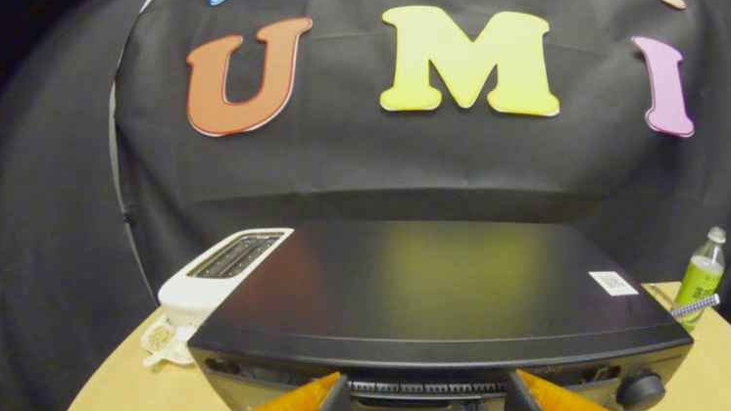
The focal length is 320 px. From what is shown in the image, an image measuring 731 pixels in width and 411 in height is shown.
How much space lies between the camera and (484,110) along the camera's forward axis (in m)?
0.562

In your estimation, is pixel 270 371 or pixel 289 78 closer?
pixel 270 371

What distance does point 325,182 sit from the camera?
0.609 m

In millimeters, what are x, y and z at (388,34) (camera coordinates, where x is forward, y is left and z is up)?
(578, -24, 412)

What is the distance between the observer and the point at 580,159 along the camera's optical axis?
0.535 metres

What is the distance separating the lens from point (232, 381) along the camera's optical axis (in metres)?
0.148

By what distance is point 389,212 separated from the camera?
23.59 inches

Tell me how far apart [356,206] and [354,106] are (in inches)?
8.80

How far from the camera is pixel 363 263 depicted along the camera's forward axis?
0.238m

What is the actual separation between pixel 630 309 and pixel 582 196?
0.491 meters

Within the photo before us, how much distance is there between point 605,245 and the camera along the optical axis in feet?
1.812

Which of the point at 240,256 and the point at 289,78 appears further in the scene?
the point at 289,78

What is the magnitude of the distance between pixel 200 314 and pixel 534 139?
61.7 cm

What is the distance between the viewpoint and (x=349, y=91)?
1.948 feet

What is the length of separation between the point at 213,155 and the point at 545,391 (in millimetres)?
716

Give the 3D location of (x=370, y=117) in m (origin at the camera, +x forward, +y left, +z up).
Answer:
(0.592, -0.004, 0.192)

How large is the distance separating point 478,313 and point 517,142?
50.0 cm

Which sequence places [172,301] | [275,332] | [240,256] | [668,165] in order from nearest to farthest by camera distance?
[275,332]
[172,301]
[240,256]
[668,165]

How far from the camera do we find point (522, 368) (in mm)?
118

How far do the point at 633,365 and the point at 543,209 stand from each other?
500 millimetres

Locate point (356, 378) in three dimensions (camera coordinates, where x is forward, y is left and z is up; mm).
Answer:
(133, 8, -94)

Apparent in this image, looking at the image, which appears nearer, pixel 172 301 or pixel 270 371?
pixel 270 371

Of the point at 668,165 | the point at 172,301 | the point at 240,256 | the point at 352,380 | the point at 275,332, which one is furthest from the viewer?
the point at 668,165
